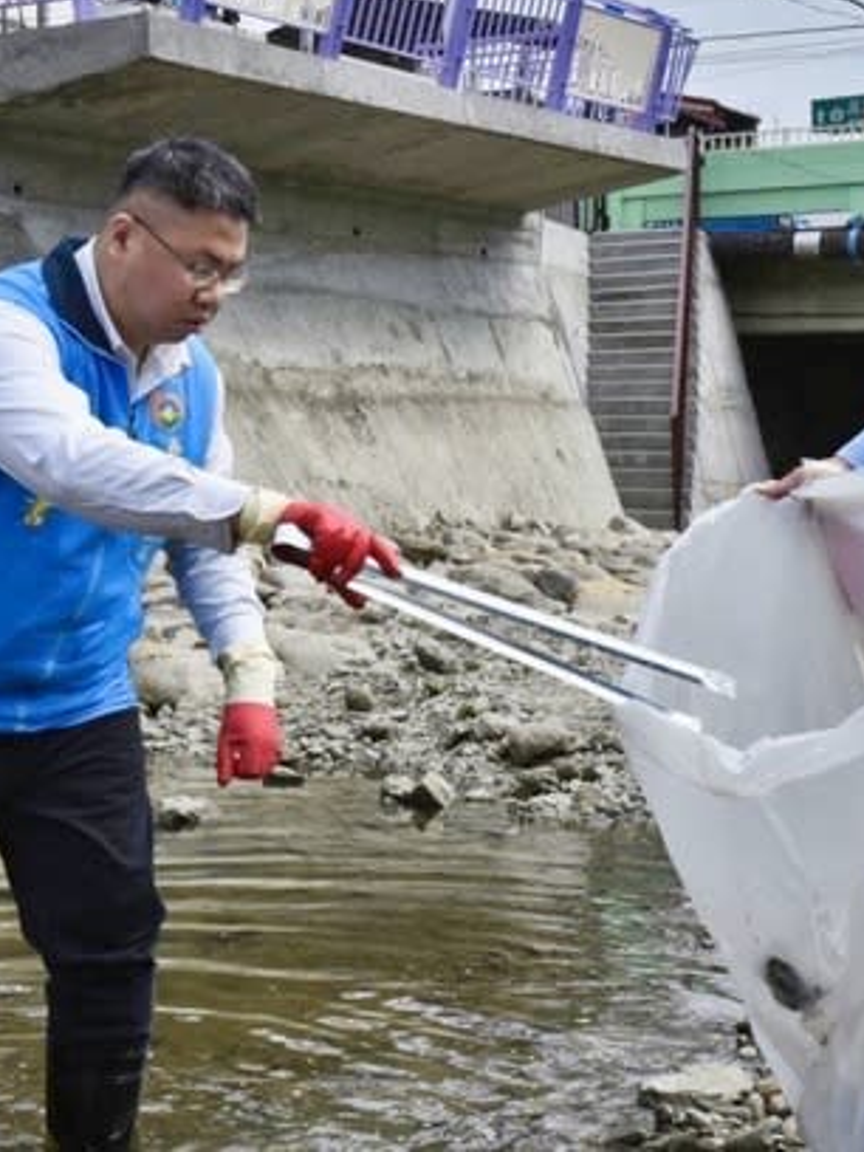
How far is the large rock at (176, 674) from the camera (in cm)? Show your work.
Edge pixels: (132, 674), (219, 674)
Real size ≈ 36.2 cm
Apparent size = 219 − 132 = 87 px
Focal length ≈ 2150 px
Distance from the camera = focal length × real size / apparent size = 2150 × 36.2 / 87 = 894.6 cm
